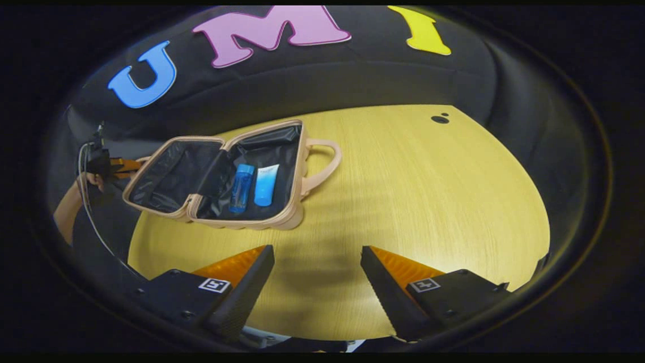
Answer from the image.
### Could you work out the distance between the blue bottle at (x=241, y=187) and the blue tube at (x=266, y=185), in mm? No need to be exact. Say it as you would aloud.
Sixty-four millimetres

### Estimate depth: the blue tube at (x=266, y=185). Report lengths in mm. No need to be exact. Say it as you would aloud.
Three hundred thirty-nine millimetres

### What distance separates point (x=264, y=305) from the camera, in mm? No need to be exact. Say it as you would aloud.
One hundred eighty-eight millimetres

